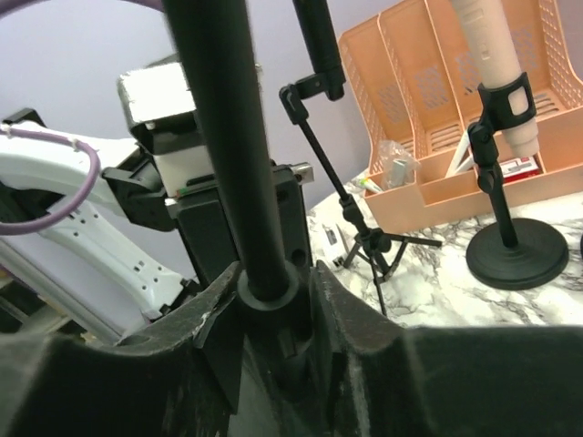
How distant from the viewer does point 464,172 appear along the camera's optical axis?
52.7cm

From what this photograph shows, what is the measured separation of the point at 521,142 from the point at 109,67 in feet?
2.16

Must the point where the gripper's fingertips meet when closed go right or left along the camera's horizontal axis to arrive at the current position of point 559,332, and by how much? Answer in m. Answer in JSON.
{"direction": "right", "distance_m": 0.031}

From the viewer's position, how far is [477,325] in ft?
1.38

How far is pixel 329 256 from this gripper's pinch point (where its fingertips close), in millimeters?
466

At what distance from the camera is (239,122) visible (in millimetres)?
63

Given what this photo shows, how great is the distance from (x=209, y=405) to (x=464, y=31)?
367 millimetres

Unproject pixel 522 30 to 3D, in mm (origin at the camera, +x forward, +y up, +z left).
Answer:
(631, 341, -408)

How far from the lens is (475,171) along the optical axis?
0.52 meters

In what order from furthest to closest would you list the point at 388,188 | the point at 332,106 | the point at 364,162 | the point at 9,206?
the point at 364,162, the point at 332,106, the point at 388,188, the point at 9,206

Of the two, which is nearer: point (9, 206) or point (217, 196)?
point (217, 196)

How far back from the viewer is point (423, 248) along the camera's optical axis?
21.37 inches

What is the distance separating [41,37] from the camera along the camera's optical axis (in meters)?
0.59

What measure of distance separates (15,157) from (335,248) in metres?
0.45

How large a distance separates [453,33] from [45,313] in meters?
2.75

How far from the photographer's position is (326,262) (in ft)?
2.08

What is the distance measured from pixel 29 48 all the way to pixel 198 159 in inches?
24.61

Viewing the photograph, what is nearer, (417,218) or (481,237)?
(481,237)

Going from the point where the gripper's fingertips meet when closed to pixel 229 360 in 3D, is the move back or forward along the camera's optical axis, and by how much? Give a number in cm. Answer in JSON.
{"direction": "back", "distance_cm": 5.7}

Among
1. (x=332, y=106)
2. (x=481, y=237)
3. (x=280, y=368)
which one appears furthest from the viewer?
(x=332, y=106)

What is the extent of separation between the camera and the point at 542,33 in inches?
24.37

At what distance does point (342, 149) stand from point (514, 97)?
1.676 ft

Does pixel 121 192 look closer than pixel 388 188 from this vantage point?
Yes

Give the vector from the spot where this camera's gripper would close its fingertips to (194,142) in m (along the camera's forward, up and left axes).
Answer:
(0.025, 0.058, 0.043)

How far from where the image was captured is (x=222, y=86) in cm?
5.7

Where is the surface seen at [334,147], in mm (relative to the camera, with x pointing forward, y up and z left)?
(827, 172, -94)

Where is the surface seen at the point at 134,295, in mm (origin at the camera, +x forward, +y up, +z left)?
(488, -102, 220)
